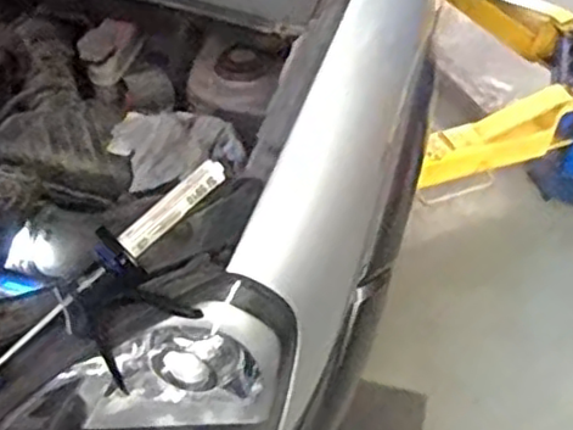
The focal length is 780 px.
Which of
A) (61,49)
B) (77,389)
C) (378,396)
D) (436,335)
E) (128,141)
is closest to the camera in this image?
(77,389)

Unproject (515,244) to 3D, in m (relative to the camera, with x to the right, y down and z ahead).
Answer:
(0.687, 0.090, 2.323)

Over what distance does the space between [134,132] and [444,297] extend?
127.2 centimetres

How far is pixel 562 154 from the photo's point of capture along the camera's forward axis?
252.5 centimetres

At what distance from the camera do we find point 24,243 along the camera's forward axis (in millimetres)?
983

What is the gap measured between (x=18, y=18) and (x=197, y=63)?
32.4cm

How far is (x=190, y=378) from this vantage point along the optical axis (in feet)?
3.00

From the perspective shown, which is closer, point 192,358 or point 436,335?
point 192,358

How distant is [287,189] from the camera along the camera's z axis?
1.04 meters

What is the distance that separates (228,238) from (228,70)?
479 mm

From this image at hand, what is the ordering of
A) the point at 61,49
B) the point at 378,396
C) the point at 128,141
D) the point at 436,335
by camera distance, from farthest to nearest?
the point at 436,335, the point at 378,396, the point at 61,49, the point at 128,141

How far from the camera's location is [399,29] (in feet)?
4.56

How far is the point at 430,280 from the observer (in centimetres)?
219.6

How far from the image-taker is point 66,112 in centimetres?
122.7

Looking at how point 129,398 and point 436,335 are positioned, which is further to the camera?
point 436,335

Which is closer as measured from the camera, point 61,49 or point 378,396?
point 61,49

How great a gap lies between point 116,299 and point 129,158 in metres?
0.33

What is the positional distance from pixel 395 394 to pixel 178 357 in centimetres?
111.7

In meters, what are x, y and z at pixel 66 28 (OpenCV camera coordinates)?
(-0.374, -0.314, 1.342)

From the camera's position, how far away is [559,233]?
2601 mm

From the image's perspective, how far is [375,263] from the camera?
1.21m

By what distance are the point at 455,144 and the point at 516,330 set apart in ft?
1.86

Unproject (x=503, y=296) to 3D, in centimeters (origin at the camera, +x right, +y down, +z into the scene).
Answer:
(62.8, 23.9, 223.5)
